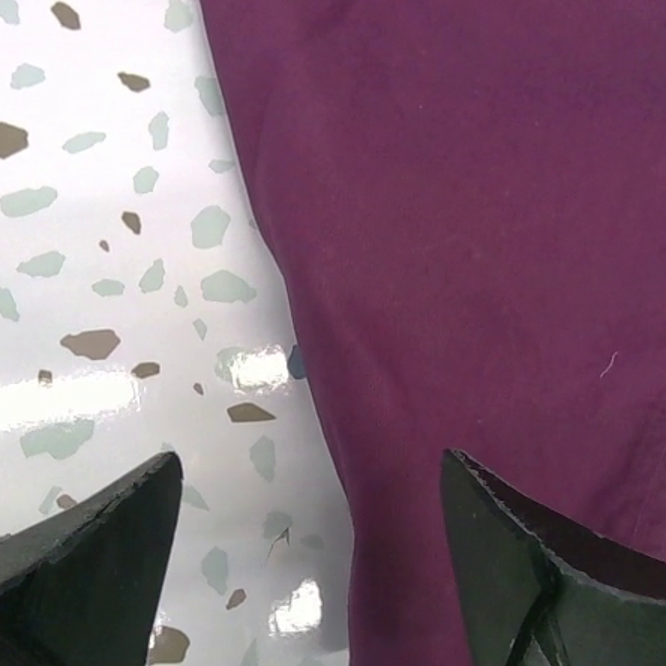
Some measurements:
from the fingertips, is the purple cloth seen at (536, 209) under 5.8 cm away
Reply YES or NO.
NO

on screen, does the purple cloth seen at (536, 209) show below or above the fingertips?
above

